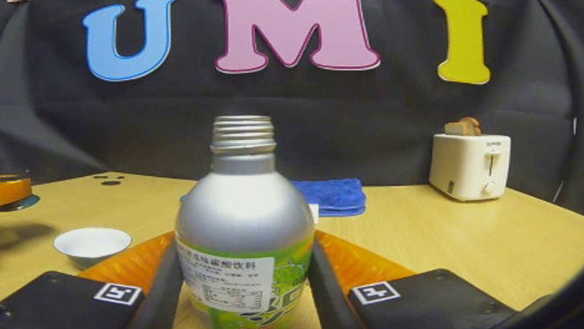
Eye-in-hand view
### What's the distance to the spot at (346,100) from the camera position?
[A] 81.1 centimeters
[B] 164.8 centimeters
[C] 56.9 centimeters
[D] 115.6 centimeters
[C]

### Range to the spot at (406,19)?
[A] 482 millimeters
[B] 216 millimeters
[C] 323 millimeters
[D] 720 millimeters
[A]

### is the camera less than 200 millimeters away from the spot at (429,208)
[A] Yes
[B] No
[B]

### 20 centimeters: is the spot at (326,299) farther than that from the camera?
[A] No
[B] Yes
[A]

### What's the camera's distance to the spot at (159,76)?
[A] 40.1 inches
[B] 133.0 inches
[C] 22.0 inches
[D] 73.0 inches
[C]

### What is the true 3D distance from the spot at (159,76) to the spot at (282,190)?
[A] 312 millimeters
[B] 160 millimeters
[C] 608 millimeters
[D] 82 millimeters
[C]

